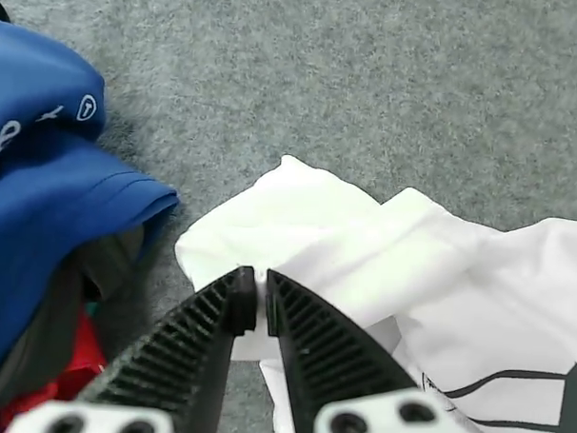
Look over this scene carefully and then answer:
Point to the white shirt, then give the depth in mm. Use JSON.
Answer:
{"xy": [365, 260], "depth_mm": 171}

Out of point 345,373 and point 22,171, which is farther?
point 22,171

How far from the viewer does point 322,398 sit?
0.273ft

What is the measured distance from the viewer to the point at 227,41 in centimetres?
23.9

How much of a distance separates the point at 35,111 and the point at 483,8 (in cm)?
25.0

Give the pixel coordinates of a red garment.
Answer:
(29, 404)

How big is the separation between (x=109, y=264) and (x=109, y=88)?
10.5cm

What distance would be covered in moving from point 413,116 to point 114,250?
0.166 m

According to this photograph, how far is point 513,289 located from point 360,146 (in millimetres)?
98

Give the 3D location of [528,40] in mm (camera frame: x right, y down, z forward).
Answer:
(141, -104, 257)

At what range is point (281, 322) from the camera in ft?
0.365

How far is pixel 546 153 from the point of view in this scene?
0.777 feet

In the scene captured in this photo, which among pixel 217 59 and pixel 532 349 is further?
pixel 217 59

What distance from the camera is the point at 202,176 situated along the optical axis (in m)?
0.215

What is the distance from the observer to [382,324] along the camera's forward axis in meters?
0.182

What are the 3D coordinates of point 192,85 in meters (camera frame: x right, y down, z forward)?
(-0.051, -0.070, 0.230)

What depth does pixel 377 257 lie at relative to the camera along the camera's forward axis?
0.562 feet

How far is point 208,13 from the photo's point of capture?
244 mm

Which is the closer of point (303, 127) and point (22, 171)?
point (22, 171)
